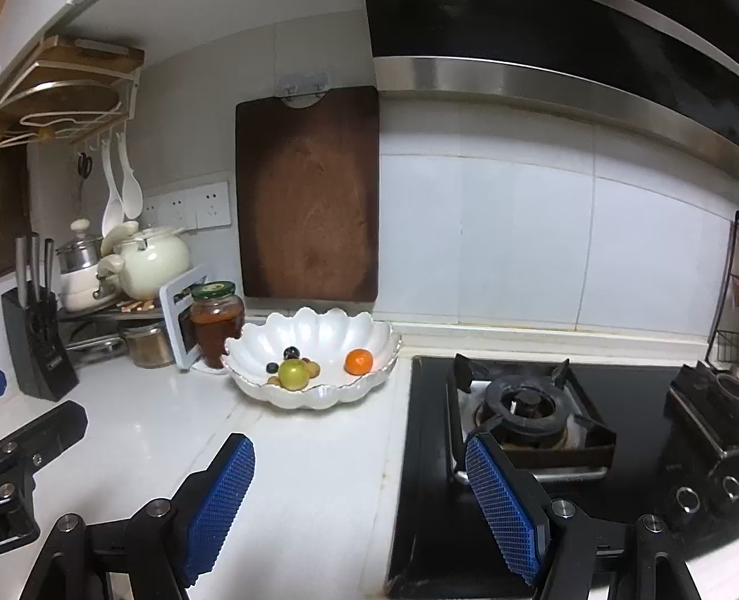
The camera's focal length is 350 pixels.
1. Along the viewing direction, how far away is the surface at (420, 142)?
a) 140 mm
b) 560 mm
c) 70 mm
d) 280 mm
b
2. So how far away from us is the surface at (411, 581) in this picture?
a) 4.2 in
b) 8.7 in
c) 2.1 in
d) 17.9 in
b
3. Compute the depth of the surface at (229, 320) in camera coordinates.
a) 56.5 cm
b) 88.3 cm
a
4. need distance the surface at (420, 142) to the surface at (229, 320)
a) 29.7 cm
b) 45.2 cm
b
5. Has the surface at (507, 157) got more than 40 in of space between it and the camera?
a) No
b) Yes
a
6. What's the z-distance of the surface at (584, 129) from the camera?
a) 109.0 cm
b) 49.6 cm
b
